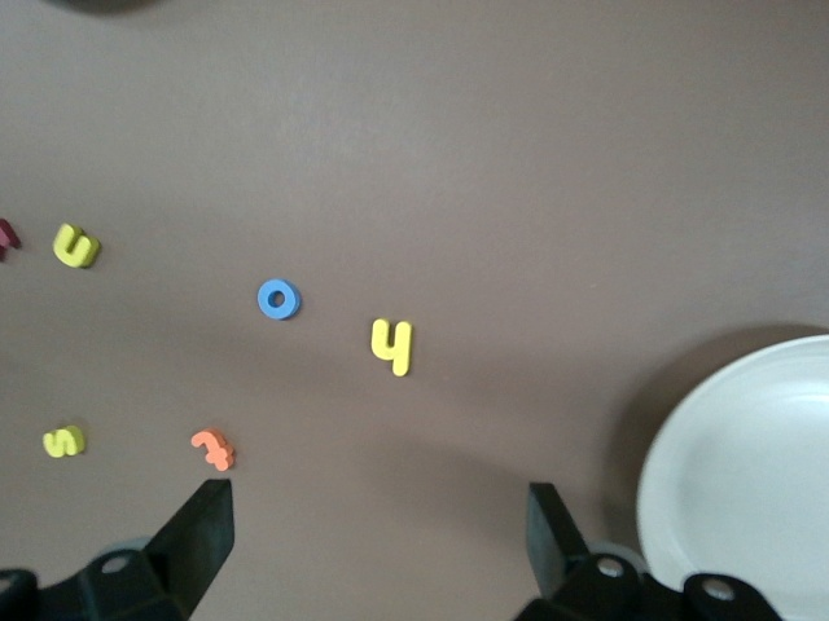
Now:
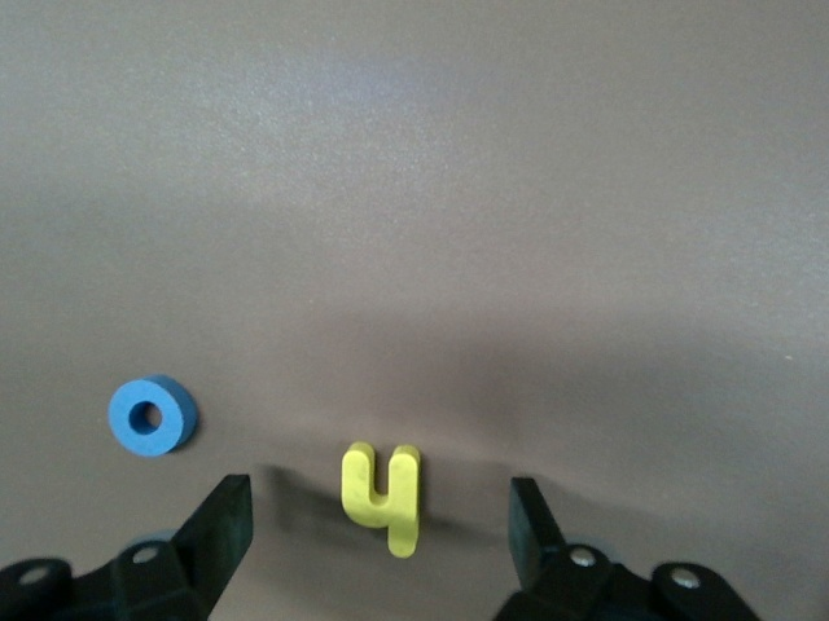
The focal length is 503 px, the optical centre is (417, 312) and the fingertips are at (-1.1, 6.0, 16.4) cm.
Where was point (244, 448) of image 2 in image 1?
[323, 319]
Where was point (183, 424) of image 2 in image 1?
[294, 304]
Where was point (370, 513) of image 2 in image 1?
[384, 352]
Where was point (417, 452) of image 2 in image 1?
[411, 325]
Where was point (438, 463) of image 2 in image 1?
[422, 332]
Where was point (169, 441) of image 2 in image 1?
[286, 312]
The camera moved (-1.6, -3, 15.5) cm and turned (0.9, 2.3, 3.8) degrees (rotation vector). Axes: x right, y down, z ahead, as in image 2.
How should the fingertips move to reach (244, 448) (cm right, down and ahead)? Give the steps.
Match in image 1: (323, 319)
Lens distortion: small
Corrected for the turn = (323, 319) rotated by (-0.9, -2.3, -3.8) degrees = (303, 334)
Parallax in y = 334 − 448 = -114 px
Pixels from centre = 334 − 312 = 22 px
Depth = (focal length × move down − pixels from centre × move ahead) ÷ parallax = (503 × (-3) − 22 × 15.5) ÷ (-114) = (-1509 − 341) ÷ (-114) = -1850 ÷ (-114) = 16.2 cm
Right of the camera = (x − centre x) × depth ÷ focal length = (244 − 417) × 16.2 ÷ 503 = -5.6 cm
Down from the camera = (y − centre y) × depth ÷ focal length = (448 − 312) × 16.2 ÷ 503 = 4.4 cm
From the fingertips = (right, down, depth) − fingertips = (-5.6, 4.4, 16.2) − (-1.1, 6.0, 16.4) = (-4.5, -1.6, -0.2) cm
Would the fingertips close on that exact spot? maybe
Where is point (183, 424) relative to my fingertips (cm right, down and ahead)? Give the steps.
Match in image 1: (294, 304)
Lens distortion: small
Corrected for the turn = (294, 304) rotated by (-0.9, -2.3, -3.8) degrees = (272, 321)
Parallax in y = 321 − 424 = -103 px
Pixels from centre = 321 − 312 = 9 px
Depth = (focal length × move down − pixels from centre × move ahead) ÷ parallax = (503 × (-3) − 9 × 15.5) ÷ (-103) = (-1509 − 139.5) ÷ (-103) = -1648.5 ÷ (-103) = 16.0 cm
Right of the camera = (x − centre x) × depth ÷ focal length = (183 − 417) × 16.0 ÷ 503 = -7.4 cm
Down from the camera = (y − centre y) × depth ÷ focal length = (424 − 312) × 16.0 ÷ 503 = 3.6 cm
From the fingertips = (right, down, depth) − fingertips = (-7.4, 3.6, 16.0) − (-1.1, 6.0, 16.4) = (-6.3, -2.4, -0.4) cm
Would the fingertips close on that exact spot? no
